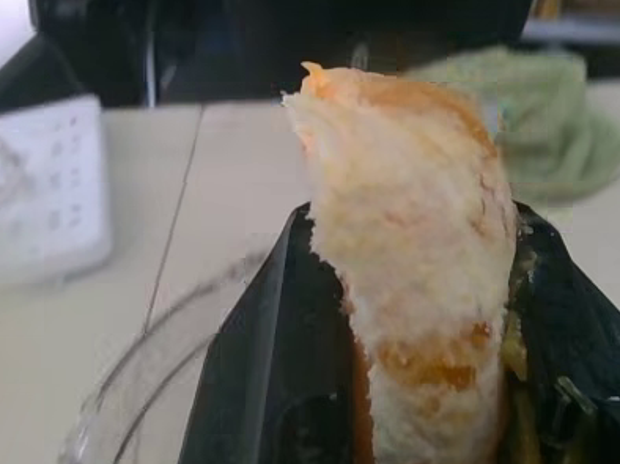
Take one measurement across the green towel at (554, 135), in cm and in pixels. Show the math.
Actual size ≈ 13.8 cm
Endpoints: (481, 52), (601, 188)
Apparent size = √((601 - 481)² + (188 - 52)²) = 181 px
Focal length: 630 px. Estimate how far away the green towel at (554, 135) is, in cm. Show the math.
Distance from the camera = focal length × actual size / apparent size = 630 × 13.8 / 181 = 48.0 cm
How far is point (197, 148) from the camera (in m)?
0.50
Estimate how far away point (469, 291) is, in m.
0.06
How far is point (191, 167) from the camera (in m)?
0.48
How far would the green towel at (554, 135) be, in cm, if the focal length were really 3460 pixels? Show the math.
Distance from the camera = focal length × actual size / apparent size = 3460 × 13.8 / 181 = 263.8 cm
